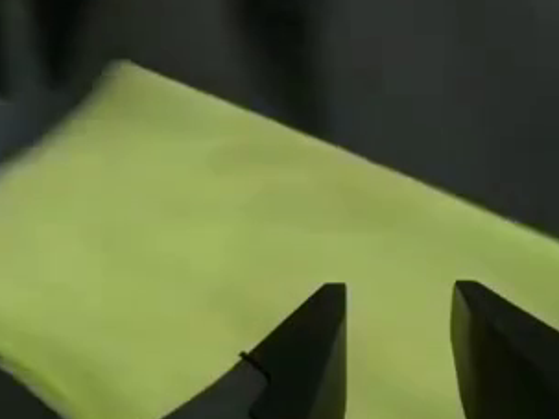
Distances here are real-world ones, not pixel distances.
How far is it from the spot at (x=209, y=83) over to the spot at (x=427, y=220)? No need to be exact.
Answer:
approximately 15 cm
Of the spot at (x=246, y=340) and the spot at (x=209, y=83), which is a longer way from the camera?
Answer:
the spot at (x=209, y=83)
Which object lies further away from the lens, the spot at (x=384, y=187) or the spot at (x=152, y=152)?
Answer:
the spot at (x=152, y=152)
